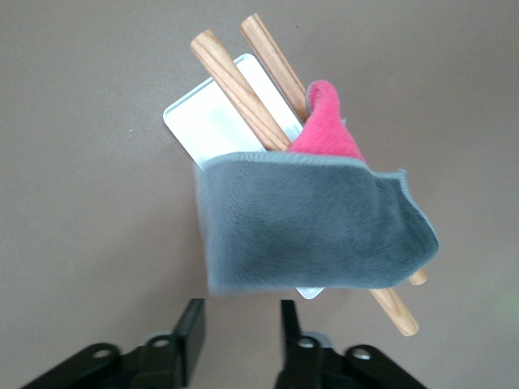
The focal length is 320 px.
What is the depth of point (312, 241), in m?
0.16
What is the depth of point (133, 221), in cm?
28.8
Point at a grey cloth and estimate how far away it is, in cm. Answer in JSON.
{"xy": [289, 219], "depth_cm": 15.8}
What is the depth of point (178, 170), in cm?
29.4
